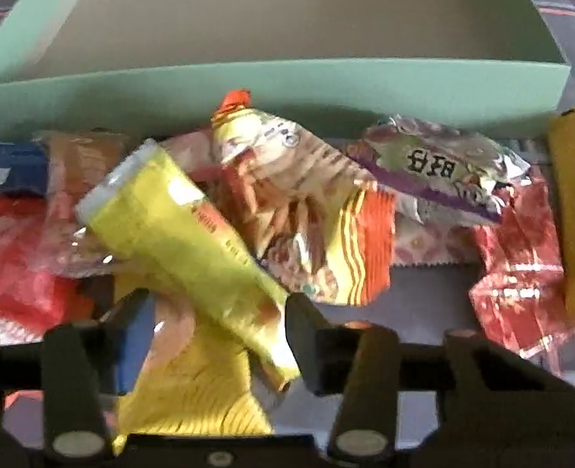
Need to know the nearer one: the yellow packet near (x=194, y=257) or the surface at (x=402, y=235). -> Closer: the yellow packet near (x=194, y=257)
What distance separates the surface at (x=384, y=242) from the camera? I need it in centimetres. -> Roughly 17.5 cm.
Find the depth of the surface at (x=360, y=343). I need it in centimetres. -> The depth is 8.9 cm.
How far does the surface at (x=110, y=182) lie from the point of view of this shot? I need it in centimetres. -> Close to 16.5 cm.
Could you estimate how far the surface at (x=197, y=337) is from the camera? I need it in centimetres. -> 19.6 cm, roughly.
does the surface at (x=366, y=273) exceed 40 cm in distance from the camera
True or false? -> False
